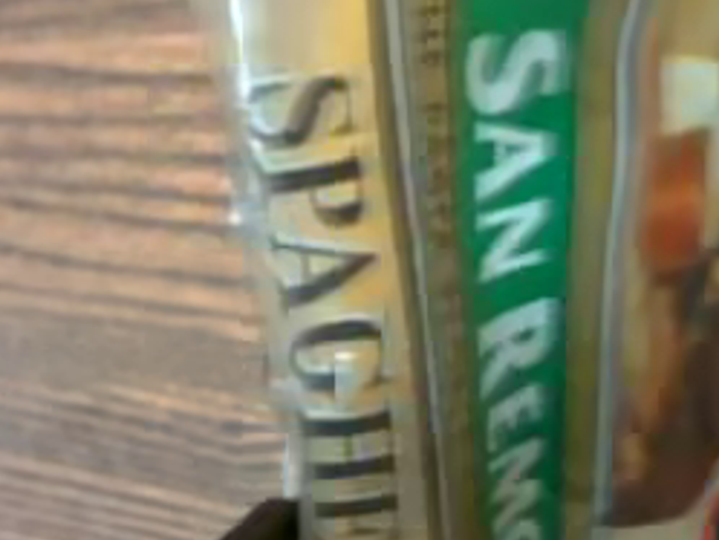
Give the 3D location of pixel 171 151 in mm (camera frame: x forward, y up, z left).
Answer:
(165, 20, 31)

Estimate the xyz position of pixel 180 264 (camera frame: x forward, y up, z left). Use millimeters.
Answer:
(174, 1, 31)

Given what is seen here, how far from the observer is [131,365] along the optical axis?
0.622 feet

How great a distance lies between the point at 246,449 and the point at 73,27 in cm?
8.2

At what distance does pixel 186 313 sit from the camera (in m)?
0.178

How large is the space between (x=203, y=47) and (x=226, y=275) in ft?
0.131

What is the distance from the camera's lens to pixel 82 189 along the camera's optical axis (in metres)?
0.177

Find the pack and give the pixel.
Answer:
(521, 215)

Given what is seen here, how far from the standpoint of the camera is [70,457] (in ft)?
0.683

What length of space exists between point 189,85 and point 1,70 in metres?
0.039

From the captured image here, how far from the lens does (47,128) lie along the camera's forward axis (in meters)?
0.175

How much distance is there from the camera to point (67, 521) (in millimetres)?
217

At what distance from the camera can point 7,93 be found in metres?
0.177

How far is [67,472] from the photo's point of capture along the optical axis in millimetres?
210
